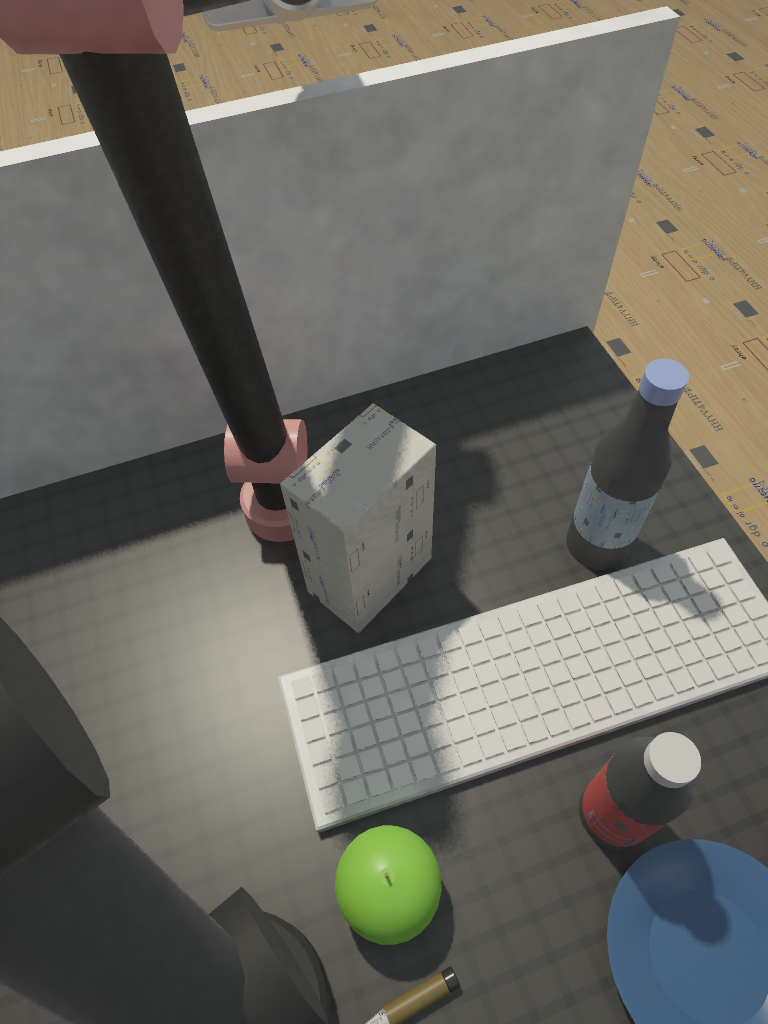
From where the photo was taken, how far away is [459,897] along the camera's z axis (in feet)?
1.787

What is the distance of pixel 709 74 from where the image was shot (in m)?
2.683

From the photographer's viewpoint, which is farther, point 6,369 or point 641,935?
point 6,369

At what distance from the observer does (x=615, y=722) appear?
1.964 feet

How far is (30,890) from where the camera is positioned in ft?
0.866

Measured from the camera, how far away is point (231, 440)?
631 millimetres

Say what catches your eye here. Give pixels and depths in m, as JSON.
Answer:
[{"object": "box", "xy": [363, 514], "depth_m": 0.527}, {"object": "bottle", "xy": [640, 790], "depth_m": 0.459}]

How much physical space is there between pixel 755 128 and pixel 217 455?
254.5 cm

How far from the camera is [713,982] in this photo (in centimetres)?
50.7

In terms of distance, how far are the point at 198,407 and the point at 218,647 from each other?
0.253 metres

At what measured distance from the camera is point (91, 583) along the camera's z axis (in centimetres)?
70.2

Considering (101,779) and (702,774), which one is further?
(702,774)

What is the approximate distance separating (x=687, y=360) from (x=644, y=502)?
1.473 meters

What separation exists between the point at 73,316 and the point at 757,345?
1.819 metres

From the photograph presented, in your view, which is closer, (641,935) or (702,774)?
(641,935)

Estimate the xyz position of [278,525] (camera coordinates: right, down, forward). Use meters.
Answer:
(-0.100, 0.013, 0.693)

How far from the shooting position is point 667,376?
1.687 feet

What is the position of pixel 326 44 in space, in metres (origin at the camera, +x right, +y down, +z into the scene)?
(-0.228, -1.853, 2.902)
